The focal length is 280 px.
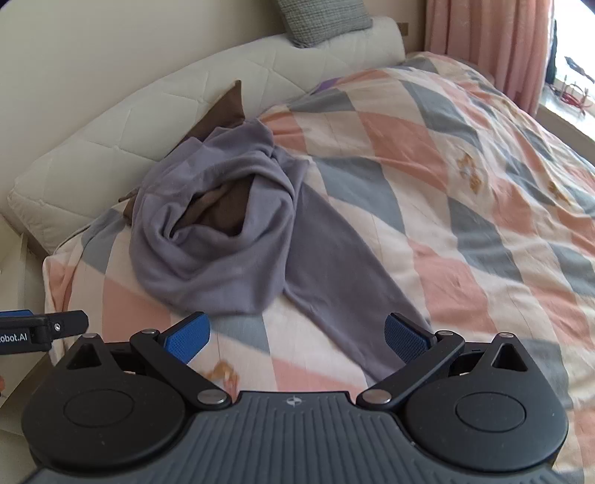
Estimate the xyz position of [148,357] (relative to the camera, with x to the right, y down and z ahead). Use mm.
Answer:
(-45, 32, 70)

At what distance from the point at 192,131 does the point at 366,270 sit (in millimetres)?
491

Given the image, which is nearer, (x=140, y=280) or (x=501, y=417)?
(x=501, y=417)

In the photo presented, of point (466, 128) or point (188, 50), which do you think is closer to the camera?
point (466, 128)

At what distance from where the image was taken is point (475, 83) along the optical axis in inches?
25.89

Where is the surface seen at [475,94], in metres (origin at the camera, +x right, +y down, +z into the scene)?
(0.562, -0.493, 0.636)

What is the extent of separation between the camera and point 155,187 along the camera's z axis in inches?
13.78

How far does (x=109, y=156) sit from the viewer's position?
47.9 centimetres

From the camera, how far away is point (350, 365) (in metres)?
0.337

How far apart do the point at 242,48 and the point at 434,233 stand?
68.4cm

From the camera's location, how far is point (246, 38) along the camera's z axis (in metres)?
0.668

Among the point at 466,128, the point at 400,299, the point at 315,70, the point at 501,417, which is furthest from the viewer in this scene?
the point at 315,70

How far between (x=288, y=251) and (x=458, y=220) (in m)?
0.328

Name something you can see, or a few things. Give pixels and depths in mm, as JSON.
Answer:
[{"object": "brown garment", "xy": [219, 212], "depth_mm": 336}, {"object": "crumpled grey-lilac garment", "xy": [222, 231], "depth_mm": 328}, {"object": "grey cushion", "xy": [323, 18], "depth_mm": 625}]

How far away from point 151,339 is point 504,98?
1.107 meters

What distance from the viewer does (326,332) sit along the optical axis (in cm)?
35.1

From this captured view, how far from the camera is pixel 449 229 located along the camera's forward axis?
44.6cm

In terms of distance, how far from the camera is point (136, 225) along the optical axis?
33.2cm
